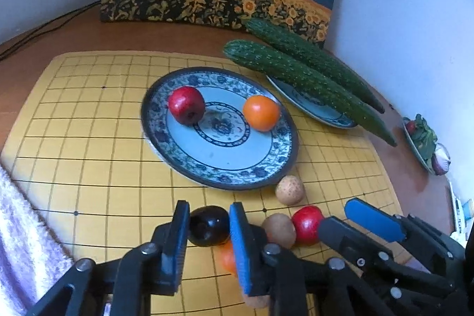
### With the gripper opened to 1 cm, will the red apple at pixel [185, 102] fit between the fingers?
No.

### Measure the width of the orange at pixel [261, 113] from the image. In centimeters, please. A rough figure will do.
The orange at pixel [261, 113]: about 3 cm.

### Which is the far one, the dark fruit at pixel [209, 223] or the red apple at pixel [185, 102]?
the red apple

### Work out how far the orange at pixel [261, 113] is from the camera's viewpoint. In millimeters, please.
I'd estimate 183 mm.

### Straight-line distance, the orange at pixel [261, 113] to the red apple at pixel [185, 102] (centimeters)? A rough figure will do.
Looks like 7 cm.

